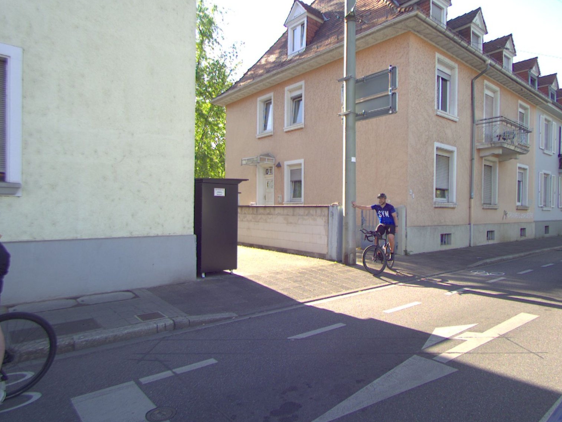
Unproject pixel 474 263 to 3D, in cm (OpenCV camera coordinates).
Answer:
(570, 148, 1077)

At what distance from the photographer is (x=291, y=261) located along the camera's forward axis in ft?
31.2

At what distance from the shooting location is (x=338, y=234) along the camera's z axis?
9.89 metres

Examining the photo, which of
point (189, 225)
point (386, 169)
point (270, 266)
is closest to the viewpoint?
point (189, 225)

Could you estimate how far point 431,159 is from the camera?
12.9m

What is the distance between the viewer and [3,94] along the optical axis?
18.0 ft

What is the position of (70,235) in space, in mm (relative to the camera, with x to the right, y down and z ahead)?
(-3365, 374, 5916)

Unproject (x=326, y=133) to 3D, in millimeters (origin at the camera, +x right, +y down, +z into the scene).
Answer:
(1825, -3012, 14902)

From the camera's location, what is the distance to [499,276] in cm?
871

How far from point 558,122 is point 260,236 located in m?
21.1

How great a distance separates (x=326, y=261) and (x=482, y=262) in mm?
5040

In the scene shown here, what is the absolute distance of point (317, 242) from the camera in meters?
10.5

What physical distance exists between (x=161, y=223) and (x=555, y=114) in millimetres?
25054

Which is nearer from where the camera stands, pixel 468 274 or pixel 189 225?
pixel 189 225

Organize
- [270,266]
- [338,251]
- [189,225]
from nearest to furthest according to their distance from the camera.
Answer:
[189,225], [270,266], [338,251]

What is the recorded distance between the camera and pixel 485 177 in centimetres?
1580

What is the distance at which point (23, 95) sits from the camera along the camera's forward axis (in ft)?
18.0

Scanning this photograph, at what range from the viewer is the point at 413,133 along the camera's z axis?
39.9 feet

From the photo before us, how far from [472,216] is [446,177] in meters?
2.25

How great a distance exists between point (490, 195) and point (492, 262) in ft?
22.6

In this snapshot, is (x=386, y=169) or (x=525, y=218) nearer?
(x=386, y=169)

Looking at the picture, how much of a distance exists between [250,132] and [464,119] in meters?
9.97
